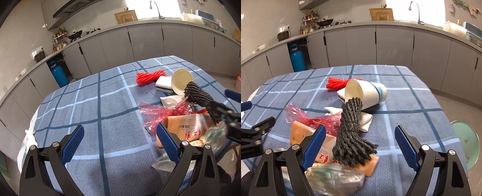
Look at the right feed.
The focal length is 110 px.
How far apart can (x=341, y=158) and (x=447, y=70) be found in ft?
4.257

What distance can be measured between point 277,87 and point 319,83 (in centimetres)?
26.3

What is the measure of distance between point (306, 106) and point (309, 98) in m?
0.042

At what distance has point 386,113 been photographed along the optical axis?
250mm

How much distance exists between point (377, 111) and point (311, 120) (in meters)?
0.153

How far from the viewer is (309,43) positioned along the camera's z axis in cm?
154.9

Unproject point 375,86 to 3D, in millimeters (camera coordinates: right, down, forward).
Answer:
(31, -26, 235)

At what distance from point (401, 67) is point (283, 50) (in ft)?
5.498

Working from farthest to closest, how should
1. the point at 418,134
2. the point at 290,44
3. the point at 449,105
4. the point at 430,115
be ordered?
the point at 290,44
the point at 449,105
the point at 430,115
the point at 418,134

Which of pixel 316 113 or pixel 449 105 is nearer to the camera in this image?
pixel 316 113

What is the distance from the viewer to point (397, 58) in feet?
3.617

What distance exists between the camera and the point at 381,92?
24.2 centimetres

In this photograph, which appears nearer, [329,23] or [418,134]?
[418,134]

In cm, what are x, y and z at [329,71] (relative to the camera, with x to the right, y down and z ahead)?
(-14.9, -12.3, 47.0)

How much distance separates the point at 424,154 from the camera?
6.2cm

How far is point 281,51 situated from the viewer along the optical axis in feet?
3.743

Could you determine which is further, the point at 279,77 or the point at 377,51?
the point at 377,51

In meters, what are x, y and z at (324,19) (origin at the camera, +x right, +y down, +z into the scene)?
(-0.670, -1.447, 1.447)

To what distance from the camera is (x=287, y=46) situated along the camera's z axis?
4.355 feet

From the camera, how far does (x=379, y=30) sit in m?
0.998

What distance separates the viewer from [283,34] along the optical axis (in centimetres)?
117.4

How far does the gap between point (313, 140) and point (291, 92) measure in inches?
14.78

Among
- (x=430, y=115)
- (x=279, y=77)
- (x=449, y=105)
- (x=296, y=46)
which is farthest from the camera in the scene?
(x=296, y=46)
